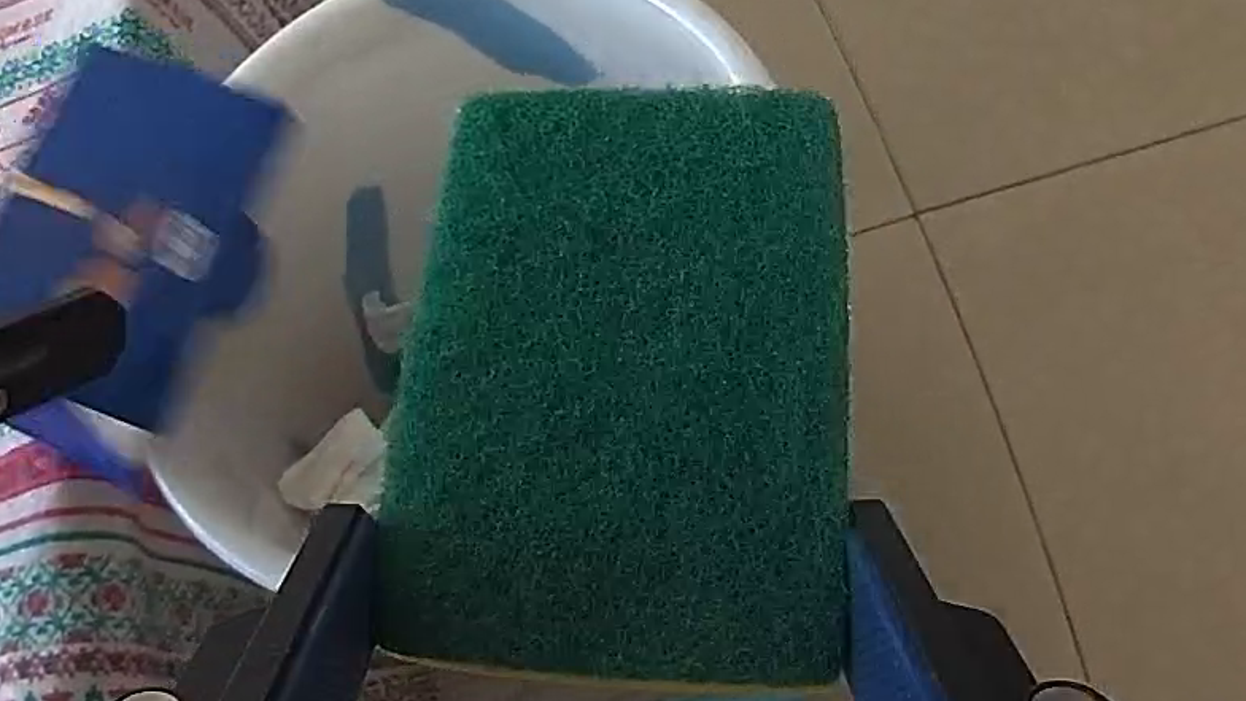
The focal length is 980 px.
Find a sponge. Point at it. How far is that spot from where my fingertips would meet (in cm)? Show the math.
Where the fingertips would meet: at (615, 544), depth ~ 12.9 cm
Sponge: at (614, 493), depth ~ 11.8 cm
Forward = object depth - fingertip depth = 11.8 - 12.9 = -1.1 cm
Right of the fingertips ~ 0.0 cm
Down from the fingertips ~ -1.0 cm
Straight-line distance = sqrt(forward**2 + right**2 + down**2) = sqrt((-1.1)**2 + 0.0**2 + (-1.0)**2) = 1.5 cm
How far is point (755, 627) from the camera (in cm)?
10.9
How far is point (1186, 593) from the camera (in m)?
0.436
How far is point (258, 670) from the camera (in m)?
0.082
